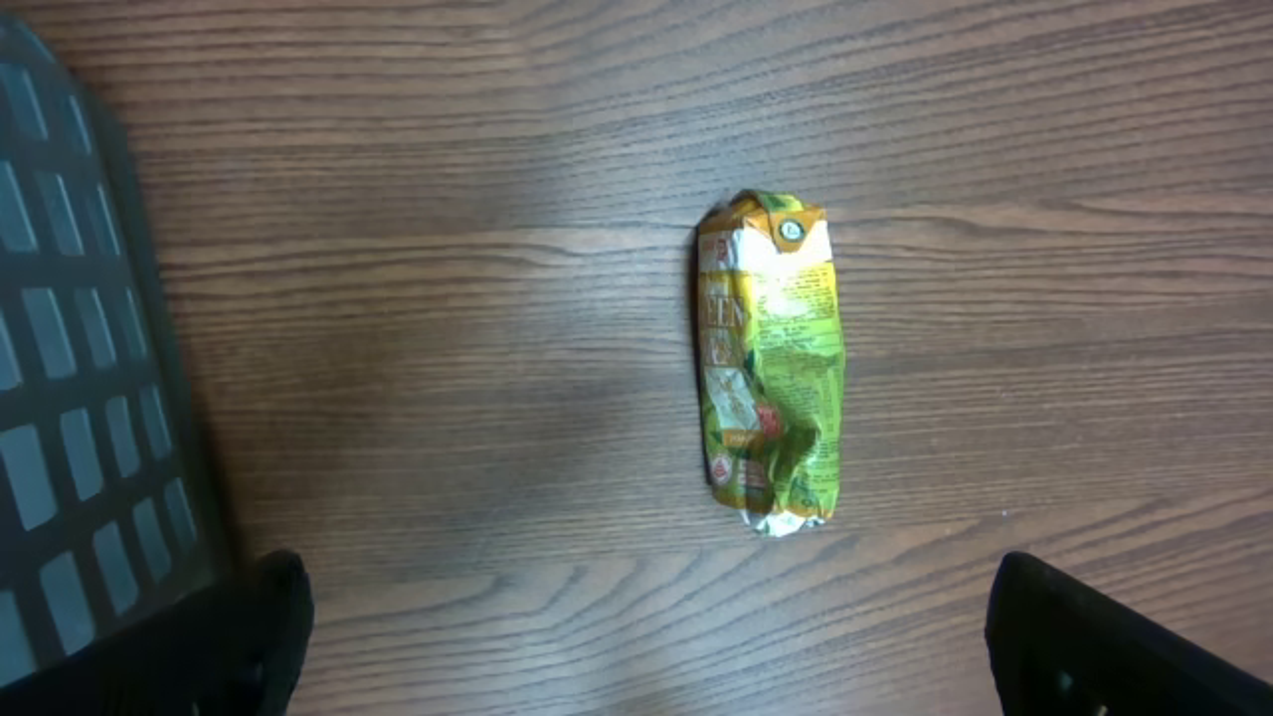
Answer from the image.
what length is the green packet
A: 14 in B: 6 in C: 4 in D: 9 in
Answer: B
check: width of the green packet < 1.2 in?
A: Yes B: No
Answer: B
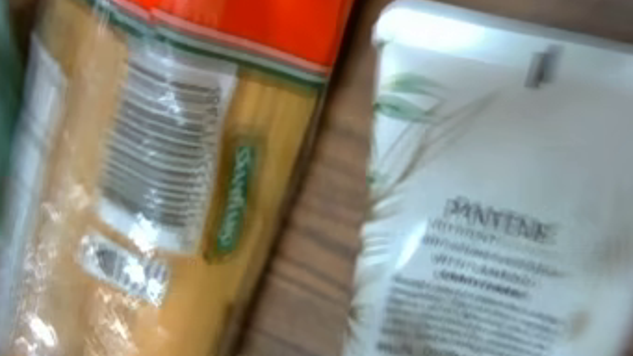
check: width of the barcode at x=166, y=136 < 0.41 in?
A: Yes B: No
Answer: B
